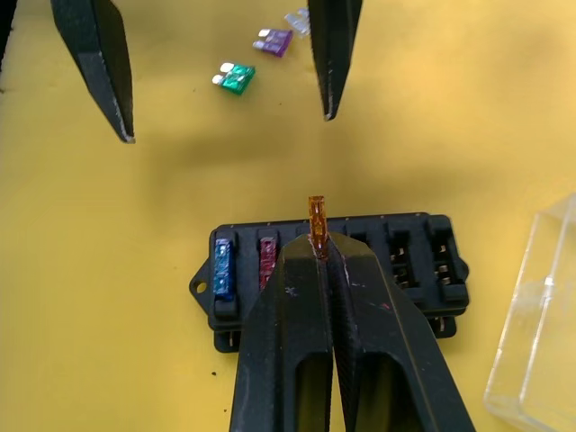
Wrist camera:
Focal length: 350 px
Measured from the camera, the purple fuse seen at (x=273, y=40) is 193 millimeters away.
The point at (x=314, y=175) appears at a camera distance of 165 millimeters.
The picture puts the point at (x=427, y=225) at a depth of 132 millimeters.
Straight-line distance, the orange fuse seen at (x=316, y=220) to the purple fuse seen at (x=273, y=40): 131 millimeters.
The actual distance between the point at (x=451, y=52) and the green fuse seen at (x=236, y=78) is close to 117 millimeters.
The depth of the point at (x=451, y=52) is 191 millimeters.
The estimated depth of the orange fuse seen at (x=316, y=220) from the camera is 108 millimeters.
